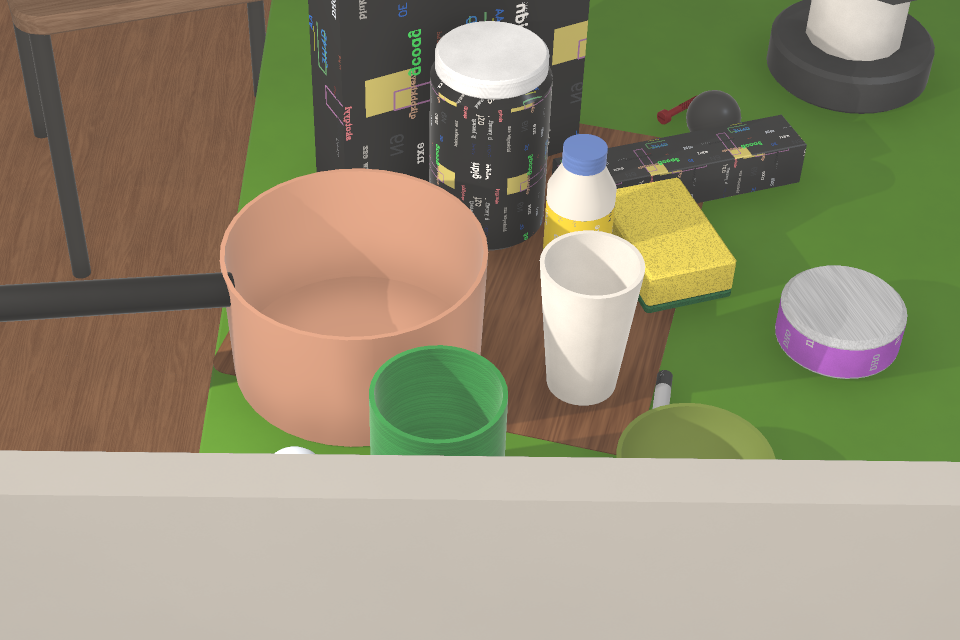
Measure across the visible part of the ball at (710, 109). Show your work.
Physical size ~ 4.0 cm
Edge pixels: (686, 114), (737, 104)
Apparent size = sqrt((737 - 686)**2 + (114 - 104)**2) = 52 px
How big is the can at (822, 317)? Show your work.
Physical size ~ 8.3 cm
Edge pixels: (779, 306), (902, 337)
Apparent size = sqrt((902 - 779)**2 + (337 - 306)**2) = 127 px
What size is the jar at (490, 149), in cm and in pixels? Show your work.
Physical size ~ 16.3 cm
Edge pixels: (489, 250), (492, 21)
Apparent size = sqrt((492 - 489)**2 + (250 - 21)**2) = 229 px
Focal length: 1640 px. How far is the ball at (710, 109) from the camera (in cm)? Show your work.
Distance = focal length * physical size / apparent size = 1640 * 4.0 / 52 = 126.2 cm
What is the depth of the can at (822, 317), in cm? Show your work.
Distance = focal length * physical size / apparent size = 1640 * 8.3 / 127 = 107.2 cm
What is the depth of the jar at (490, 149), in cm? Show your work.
Distance = focal length * physical size / apparent size = 1640 * 16.3 / 229 = 116.7 cm
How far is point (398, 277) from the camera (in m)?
1.157
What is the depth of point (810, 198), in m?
1.251
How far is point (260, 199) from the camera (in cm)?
107.8
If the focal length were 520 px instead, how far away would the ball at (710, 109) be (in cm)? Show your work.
Distance = focal length * physical size / apparent size = 520 * 4.0 / 52 = 40.0 cm
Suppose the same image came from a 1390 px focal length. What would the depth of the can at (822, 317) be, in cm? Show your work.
Distance = focal length * physical size / apparent size = 1390 * 8.3 / 127 = 90.8 cm
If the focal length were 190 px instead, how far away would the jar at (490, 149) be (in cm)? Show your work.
Distance = focal length * physical size / apparent size = 190 * 16.3 / 229 = 13.5 cm
